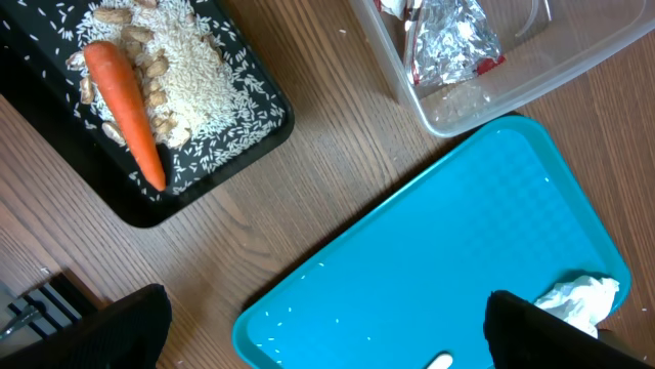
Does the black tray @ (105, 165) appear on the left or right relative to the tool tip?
left

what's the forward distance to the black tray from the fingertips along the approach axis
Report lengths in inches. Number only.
8.5

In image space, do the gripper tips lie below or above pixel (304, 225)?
below

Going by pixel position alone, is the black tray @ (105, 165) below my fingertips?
no

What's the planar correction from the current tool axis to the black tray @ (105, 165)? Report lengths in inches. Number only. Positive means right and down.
-8.3, 1.9

